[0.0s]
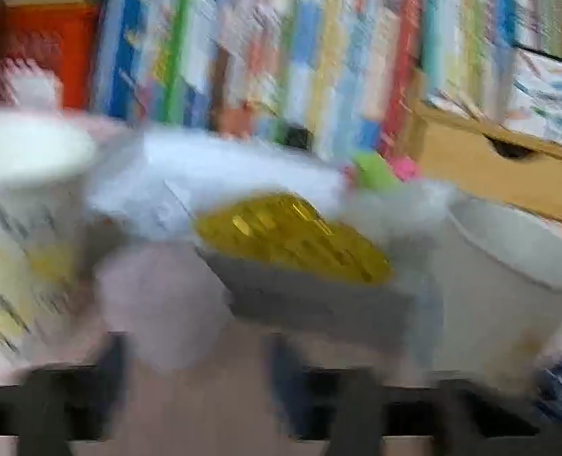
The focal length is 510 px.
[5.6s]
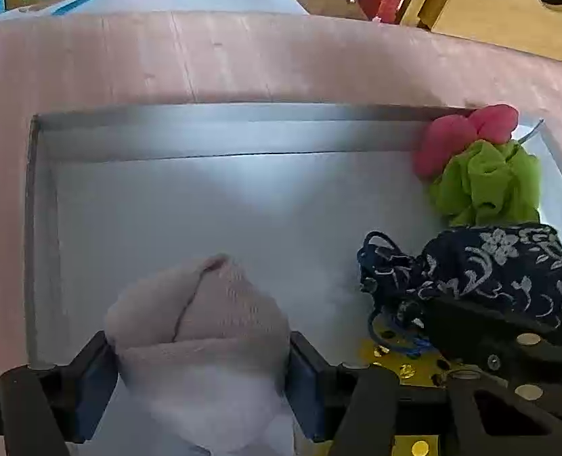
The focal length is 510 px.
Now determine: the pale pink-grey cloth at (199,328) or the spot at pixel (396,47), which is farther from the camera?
spot at pixel (396,47)
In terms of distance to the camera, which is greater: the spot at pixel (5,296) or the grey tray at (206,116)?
grey tray at (206,116)
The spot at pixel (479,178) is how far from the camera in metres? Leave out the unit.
0.215
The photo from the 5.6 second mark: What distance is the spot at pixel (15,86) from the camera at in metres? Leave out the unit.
0.227
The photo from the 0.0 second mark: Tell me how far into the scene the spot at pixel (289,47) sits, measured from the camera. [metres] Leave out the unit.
0.560
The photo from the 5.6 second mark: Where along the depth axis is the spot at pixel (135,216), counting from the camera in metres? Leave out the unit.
0.205
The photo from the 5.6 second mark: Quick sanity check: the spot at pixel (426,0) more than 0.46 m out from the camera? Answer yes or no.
no
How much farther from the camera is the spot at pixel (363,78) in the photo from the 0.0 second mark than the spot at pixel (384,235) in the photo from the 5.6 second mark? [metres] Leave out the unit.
0.332
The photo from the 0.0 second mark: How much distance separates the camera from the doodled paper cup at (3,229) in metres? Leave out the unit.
0.146
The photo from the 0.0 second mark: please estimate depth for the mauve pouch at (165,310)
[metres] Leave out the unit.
0.191
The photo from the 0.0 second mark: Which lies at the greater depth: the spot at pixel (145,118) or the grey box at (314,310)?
spot at pixel (145,118)
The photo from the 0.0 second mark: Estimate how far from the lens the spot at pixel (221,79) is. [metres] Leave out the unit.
0.565
